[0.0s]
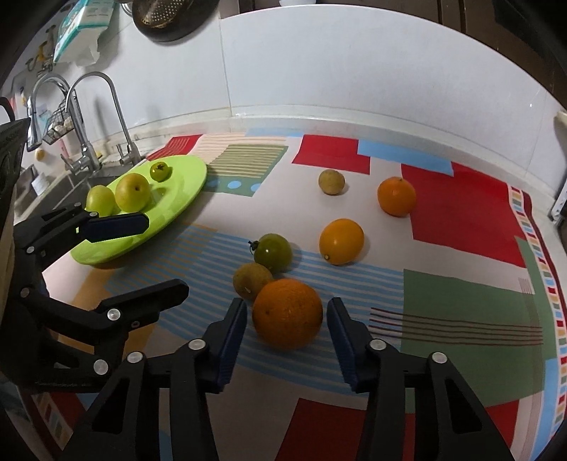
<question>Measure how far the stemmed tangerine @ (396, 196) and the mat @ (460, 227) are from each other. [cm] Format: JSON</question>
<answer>{"answer_cm": 9.5}</answer>
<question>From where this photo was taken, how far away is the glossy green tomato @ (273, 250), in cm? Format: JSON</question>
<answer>{"answer_cm": 15.3}</answer>
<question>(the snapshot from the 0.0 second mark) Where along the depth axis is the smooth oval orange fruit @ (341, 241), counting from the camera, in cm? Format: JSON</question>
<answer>{"answer_cm": 15.2}</answer>
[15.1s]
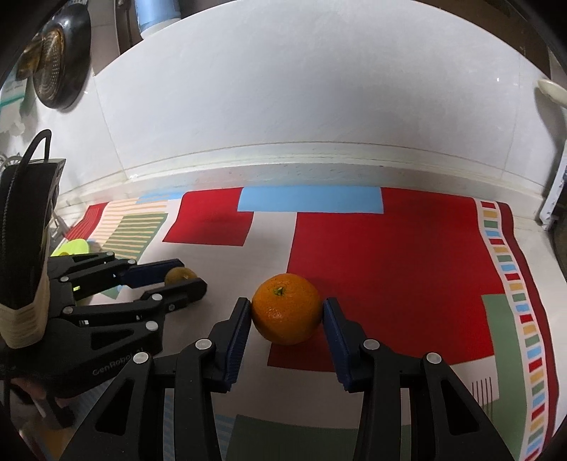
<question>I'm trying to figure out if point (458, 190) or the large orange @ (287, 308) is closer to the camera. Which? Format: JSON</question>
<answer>{"answer": "large orange @ (287, 308)"}</answer>
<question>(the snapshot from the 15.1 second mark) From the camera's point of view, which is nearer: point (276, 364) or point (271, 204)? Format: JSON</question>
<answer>{"answer": "point (276, 364)"}</answer>
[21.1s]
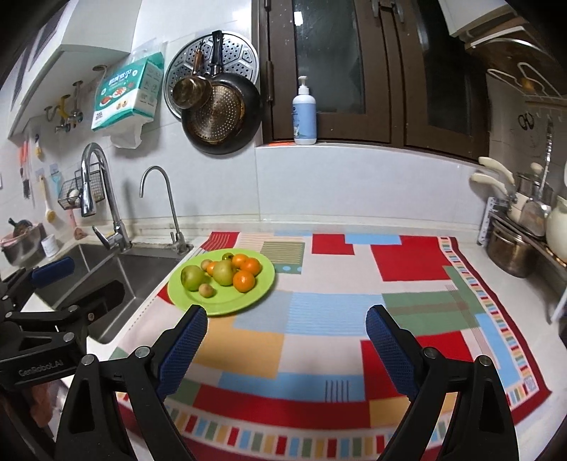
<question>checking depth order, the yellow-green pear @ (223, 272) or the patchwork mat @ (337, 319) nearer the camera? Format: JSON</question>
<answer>{"answer": "patchwork mat"}</answer>
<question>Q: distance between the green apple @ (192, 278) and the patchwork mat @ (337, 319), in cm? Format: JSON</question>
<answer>{"answer_cm": 27.1}</answer>
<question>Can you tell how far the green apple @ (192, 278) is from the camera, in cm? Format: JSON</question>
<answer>{"answer_cm": 38.2}</answer>
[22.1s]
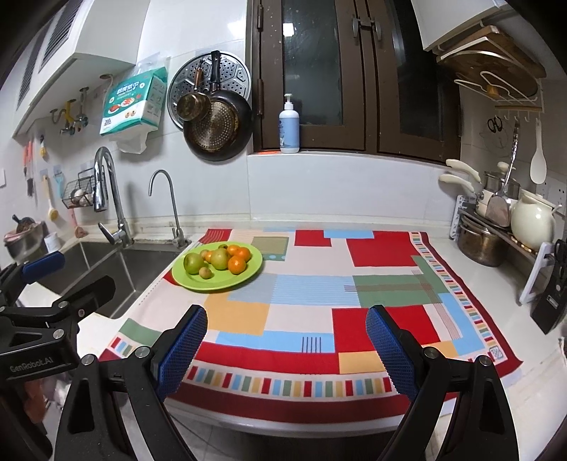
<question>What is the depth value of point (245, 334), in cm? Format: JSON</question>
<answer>{"answer_cm": 32.7}</answer>
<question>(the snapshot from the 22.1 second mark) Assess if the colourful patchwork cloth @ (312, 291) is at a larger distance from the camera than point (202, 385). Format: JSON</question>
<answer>{"answer": true}</answer>
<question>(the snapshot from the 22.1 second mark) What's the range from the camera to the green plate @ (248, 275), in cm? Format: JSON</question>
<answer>{"answer_cm": 45.2}</answer>
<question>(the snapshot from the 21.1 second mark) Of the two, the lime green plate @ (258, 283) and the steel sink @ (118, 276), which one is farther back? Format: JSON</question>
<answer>{"answer": "steel sink"}</answer>
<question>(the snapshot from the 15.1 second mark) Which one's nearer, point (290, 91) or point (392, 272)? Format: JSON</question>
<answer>{"answer": "point (392, 272)"}</answer>
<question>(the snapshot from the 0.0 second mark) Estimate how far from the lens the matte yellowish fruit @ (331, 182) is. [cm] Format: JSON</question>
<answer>{"answer_cm": 21.8}</answer>
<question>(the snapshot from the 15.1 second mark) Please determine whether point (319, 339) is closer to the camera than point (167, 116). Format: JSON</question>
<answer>{"answer": true}</answer>
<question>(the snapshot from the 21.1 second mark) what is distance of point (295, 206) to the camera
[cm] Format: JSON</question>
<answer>{"answer_cm": 59.0}</answer>
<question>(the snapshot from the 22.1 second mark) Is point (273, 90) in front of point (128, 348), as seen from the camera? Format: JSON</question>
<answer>{"answer": false}</answer>
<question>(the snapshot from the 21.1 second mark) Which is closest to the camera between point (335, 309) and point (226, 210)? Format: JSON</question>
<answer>{"answer": "point (335, 309)"}</answer>
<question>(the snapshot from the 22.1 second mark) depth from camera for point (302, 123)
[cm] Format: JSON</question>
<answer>{"answer_cm": 63.4}</answer>
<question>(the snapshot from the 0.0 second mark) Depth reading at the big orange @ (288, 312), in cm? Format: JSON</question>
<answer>{"answer_cm": 10.6}</answer>
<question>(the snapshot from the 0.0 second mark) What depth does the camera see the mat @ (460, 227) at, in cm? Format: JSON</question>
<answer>{"answer_cm": 18.8}</answer>
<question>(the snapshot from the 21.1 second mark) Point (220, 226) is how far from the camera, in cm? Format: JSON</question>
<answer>{"answer_cm": 63.2}</answer>
